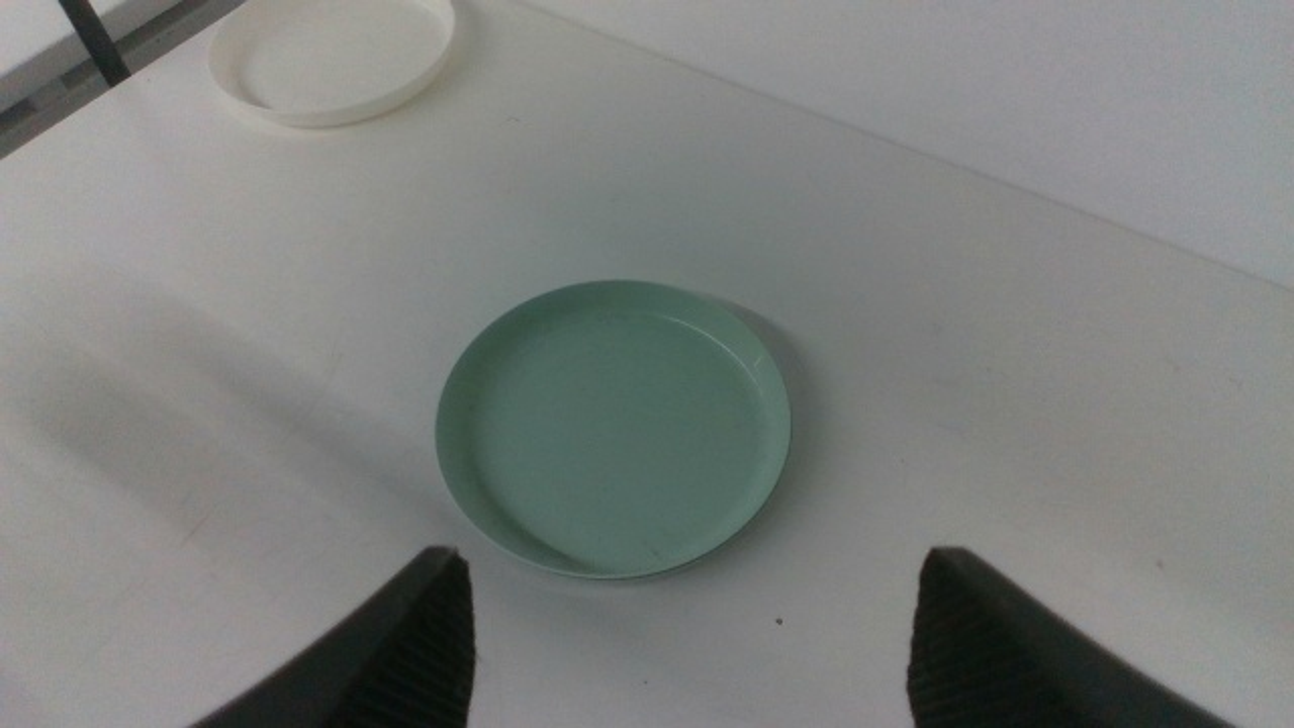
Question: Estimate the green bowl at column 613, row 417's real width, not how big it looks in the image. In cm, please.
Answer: 18.5 centimetres

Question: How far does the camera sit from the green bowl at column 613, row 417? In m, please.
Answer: 0.494 metres

